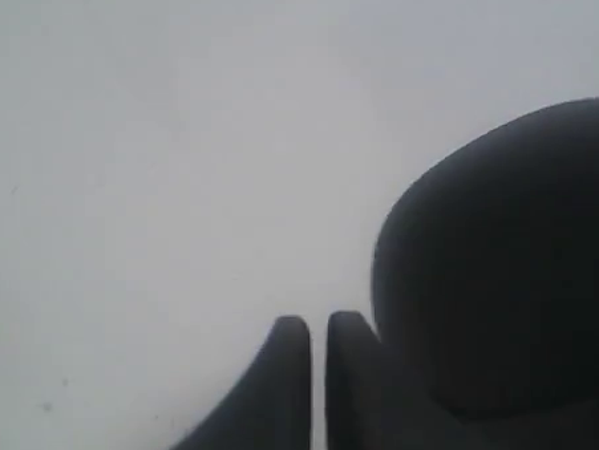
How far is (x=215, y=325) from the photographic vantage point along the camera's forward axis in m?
0.604

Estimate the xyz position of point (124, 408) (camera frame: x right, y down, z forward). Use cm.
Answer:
(-15.2, 15.9, 58.0)

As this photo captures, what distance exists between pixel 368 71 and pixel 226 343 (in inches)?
12.04

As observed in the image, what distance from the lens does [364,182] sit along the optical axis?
64.6cm

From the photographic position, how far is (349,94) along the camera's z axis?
0.658 meters

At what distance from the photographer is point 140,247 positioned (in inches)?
23.92

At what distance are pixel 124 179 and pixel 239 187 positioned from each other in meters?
0.107

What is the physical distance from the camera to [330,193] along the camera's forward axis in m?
0.639

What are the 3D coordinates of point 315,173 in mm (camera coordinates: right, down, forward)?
(16, -51, 641)

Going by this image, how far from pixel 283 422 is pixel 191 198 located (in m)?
0.555

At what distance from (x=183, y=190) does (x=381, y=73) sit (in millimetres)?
234

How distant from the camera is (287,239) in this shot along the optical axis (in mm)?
626

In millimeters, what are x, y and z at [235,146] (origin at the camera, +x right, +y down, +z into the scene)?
(-62, -76, 634)

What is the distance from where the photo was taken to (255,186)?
63.1cm

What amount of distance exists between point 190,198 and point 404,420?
0.556 meters

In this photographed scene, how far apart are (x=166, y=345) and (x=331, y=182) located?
0.218 m

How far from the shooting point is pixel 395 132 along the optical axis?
25.94 inches

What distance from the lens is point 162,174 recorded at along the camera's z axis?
2.035 ft
